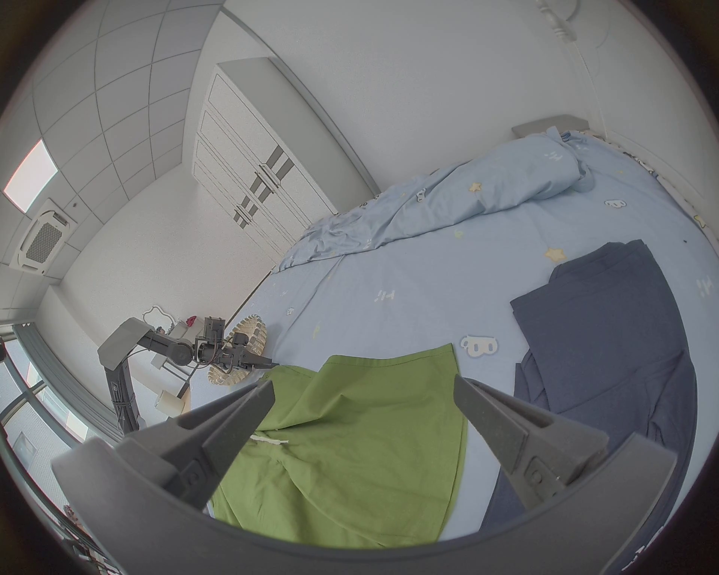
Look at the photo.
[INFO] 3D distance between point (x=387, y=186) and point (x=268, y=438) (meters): 1.75
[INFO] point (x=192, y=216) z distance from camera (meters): 2.05
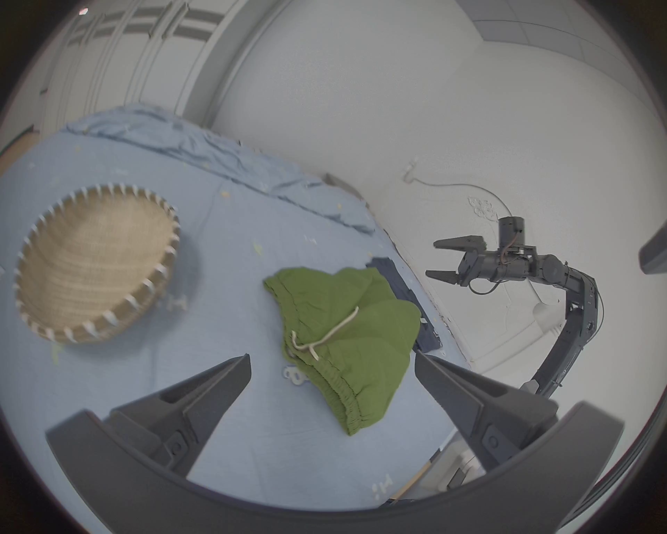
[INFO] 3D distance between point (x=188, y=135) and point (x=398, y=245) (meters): 1.30
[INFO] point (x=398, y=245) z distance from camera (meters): 1.21
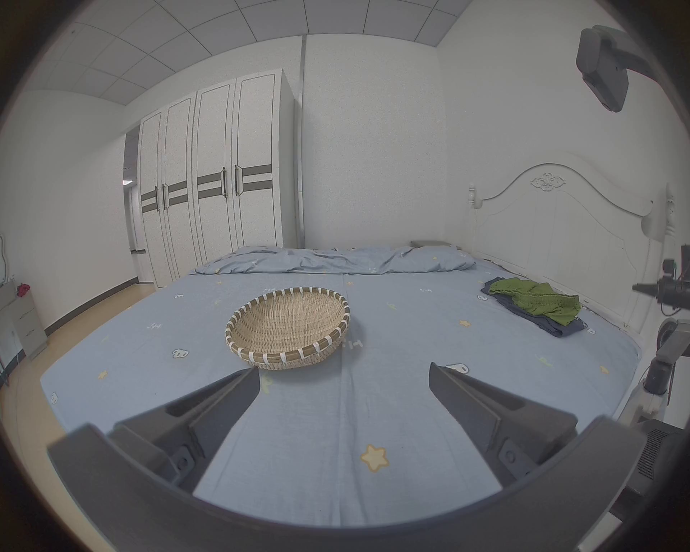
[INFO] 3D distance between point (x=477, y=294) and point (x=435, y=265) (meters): 0.31
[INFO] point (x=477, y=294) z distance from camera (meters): 0.64
